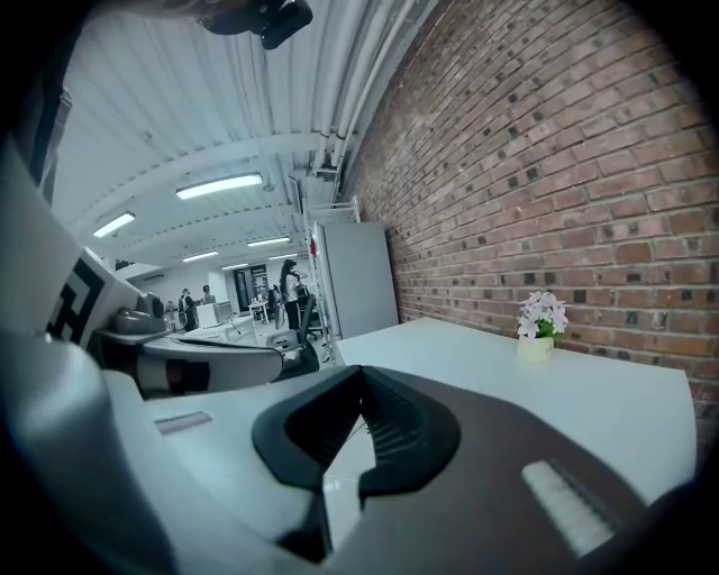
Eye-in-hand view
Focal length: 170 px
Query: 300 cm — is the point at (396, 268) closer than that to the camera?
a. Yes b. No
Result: a.
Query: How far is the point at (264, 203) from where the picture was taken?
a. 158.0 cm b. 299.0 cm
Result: b.
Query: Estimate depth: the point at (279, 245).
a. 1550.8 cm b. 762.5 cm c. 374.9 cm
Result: c.
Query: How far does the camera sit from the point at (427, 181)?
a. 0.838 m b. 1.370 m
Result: a.
